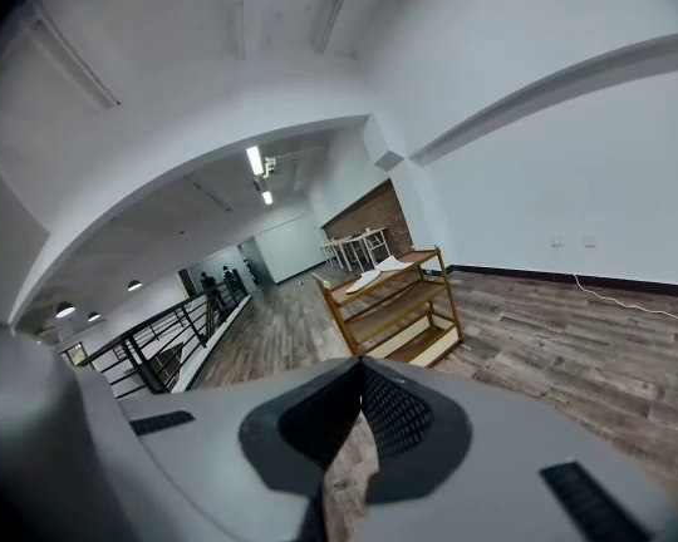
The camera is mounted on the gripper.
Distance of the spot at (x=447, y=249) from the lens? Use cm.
Around 206.5 cm.
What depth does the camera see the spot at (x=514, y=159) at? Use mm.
Close to 981 mm.
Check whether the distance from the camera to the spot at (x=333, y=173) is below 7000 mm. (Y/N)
Y.
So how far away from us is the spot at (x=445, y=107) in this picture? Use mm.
Estimated at 1153 mm.
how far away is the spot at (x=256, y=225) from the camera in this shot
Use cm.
Depth: 591.8 cm.
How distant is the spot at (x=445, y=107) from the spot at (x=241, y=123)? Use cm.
About 184.6 cm apart.
